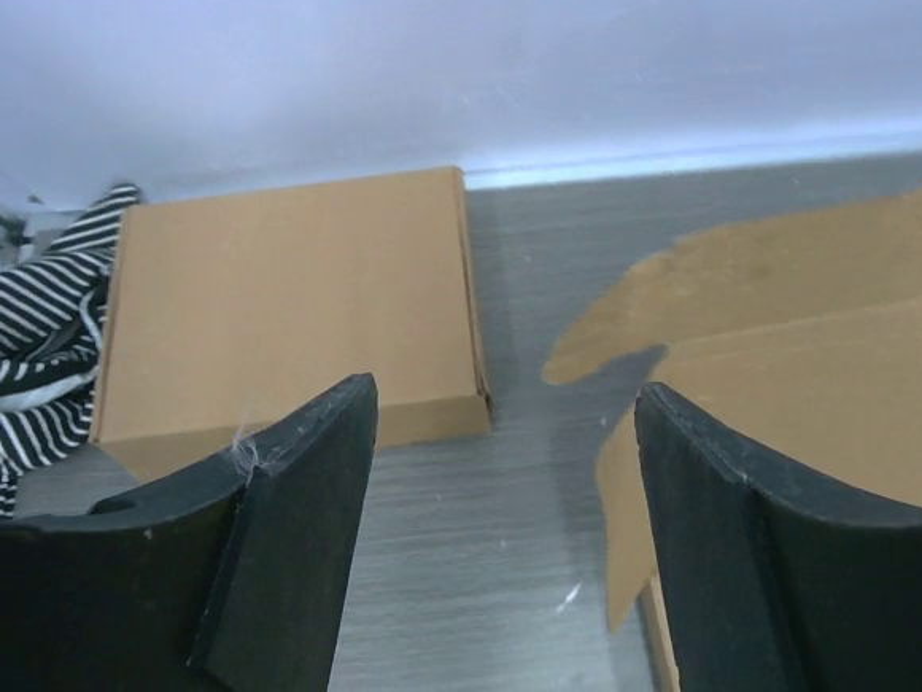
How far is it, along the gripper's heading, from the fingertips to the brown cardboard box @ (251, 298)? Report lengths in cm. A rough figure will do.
In the pointing direction, the distance still to close between the jaws and the brown cardboard box @ (251, 298) is 20 cm.
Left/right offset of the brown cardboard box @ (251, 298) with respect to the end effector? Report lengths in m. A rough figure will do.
For the fingers to line up with the brown cardboard box @ (251, 298), the hand should shift 0.18 m to the left.
